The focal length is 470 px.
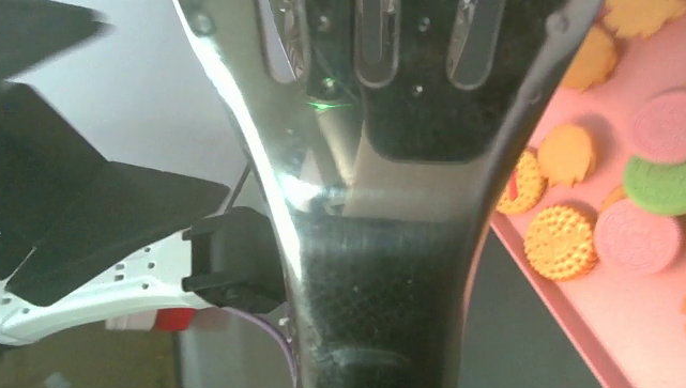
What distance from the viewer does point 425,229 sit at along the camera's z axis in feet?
0.275

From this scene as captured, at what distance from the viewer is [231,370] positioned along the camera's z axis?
26.82 inches

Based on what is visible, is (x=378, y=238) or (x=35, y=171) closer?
(x=378, y=238)

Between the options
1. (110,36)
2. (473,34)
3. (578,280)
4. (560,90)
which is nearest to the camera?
(473,34)

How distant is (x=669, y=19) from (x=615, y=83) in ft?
0.142

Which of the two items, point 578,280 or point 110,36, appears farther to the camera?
point 110,36

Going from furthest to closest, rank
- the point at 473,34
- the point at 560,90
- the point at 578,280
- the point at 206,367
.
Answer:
1. the point at 206,367
2. the point at 560,90
3. the point at 578,280
4. the point at 473,34

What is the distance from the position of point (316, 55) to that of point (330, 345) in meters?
0.055

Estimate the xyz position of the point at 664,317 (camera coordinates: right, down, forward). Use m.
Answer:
(0.169, 0.065, 0.235)

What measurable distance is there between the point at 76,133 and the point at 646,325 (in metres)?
0.298

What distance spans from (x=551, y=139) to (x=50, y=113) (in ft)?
0.896

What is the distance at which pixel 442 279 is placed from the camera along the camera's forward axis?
0.088 meters

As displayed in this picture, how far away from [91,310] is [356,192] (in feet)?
1.334

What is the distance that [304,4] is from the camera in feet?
0.247

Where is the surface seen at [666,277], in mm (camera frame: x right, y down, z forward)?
(172, 44, 237)

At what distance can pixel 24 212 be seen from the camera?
0.653ft

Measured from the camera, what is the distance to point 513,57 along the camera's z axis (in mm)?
72

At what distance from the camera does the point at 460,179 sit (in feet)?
0.264

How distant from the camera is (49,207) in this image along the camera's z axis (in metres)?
0.204

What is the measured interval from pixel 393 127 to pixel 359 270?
2.7 centimetres

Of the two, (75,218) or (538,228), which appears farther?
(538,228)

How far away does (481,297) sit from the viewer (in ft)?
1.116

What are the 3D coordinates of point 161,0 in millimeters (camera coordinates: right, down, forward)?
(-215, -230, 555)
